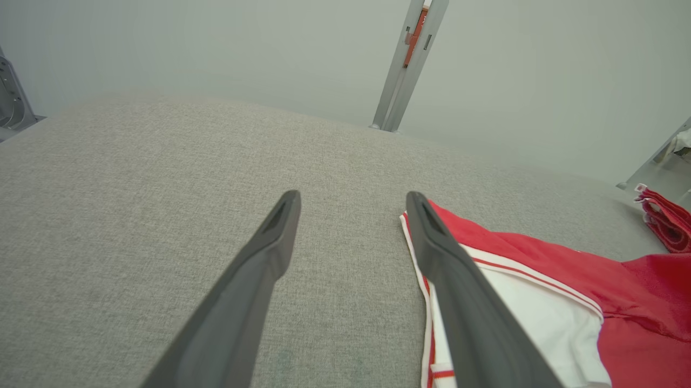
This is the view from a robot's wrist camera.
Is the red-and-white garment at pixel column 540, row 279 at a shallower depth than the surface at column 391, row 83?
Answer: Yes.
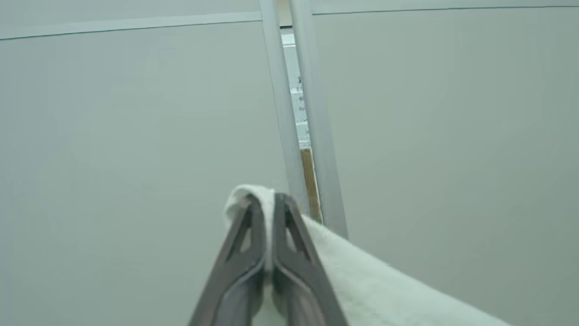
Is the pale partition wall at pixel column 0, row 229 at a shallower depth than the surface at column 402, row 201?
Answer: Yes.
